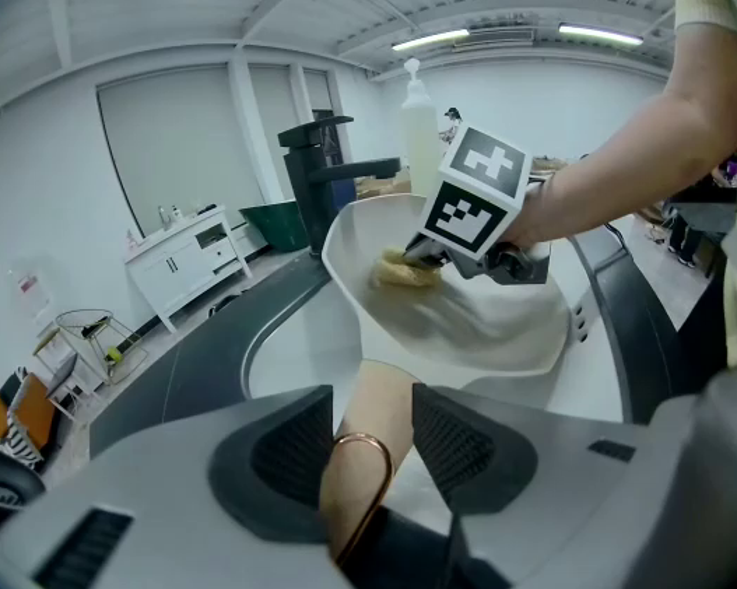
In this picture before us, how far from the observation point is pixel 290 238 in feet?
7.860

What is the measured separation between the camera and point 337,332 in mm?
209

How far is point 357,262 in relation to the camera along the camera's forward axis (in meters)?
0.283

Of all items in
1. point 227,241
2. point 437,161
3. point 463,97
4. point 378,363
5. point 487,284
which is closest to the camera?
point 378,363

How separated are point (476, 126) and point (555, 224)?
0.358 ft

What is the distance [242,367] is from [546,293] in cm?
34.4

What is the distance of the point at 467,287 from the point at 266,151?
3149 millimetres

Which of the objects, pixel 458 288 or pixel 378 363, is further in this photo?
pixel 458 288

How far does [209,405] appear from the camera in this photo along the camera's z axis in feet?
0.463

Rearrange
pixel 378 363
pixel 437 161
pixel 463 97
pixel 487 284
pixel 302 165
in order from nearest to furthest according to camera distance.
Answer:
pixel 378 363, pixel 302 165, pixel 487 284, pixel 437 161, pixel 463 97

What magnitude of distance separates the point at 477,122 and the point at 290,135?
466.5 centimetres

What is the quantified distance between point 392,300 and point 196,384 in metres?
0.238

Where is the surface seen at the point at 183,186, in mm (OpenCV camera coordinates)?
(-2094, -1193, 1751)

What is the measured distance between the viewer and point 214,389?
153 millimetres

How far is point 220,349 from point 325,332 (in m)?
0.114

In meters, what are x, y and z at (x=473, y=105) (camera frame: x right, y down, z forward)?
(1.970, -3.508, 2.833)

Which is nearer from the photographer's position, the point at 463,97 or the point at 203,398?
the point at 203,398

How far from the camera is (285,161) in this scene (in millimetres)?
236

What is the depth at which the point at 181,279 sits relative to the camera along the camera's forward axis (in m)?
1.552

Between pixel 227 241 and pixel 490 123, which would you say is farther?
pixel 490 123

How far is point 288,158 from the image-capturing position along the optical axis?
231 mm

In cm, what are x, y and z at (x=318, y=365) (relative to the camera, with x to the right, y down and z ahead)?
(-4.4, 6.3, 17.9)

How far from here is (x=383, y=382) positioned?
0.118 meters
